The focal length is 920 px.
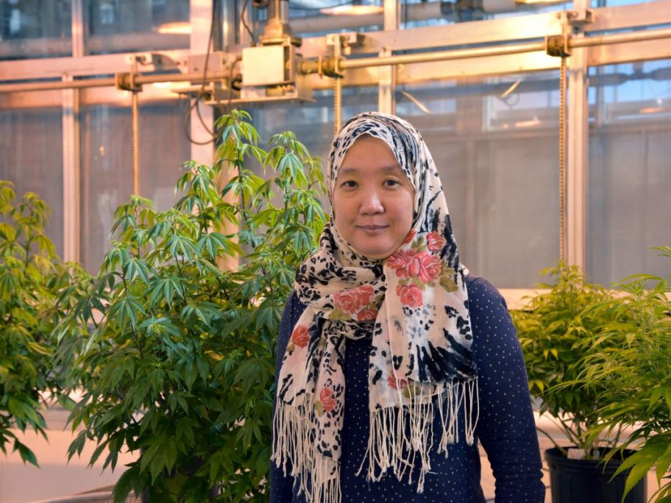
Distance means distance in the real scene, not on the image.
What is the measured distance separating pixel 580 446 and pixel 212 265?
4.42ft

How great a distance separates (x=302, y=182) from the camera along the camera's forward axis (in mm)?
2455

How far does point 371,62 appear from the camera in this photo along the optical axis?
13.1ft

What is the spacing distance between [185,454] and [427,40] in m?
2.46

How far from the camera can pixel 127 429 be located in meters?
2.32

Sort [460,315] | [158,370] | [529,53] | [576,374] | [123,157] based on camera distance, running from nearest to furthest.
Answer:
[460,315] < [158,370] < [576,374] < [529,53] < [123,157]

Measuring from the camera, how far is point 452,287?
4.47 ft

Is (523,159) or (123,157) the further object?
(123,157)

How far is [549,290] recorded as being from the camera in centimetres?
382

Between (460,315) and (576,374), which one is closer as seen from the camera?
(460,315)

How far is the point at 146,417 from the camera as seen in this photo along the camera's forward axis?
226cm

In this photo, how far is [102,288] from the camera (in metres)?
2.25

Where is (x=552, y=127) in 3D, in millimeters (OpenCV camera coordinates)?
(928, -529, 3902)

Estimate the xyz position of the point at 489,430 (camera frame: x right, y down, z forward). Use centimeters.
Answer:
(22, 26, 134)

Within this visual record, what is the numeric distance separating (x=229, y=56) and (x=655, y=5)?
192cm

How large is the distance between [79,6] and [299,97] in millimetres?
1575

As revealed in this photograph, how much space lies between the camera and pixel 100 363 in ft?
7.70

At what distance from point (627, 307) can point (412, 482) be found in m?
0.75

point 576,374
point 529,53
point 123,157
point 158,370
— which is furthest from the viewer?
point 123,157

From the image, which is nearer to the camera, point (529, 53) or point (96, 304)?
point (96, 304)

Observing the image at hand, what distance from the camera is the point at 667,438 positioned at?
5.34 ft

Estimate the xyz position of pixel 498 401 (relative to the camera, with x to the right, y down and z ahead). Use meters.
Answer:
(0.24, 0.22, 1.33)

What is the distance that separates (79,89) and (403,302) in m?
3.90
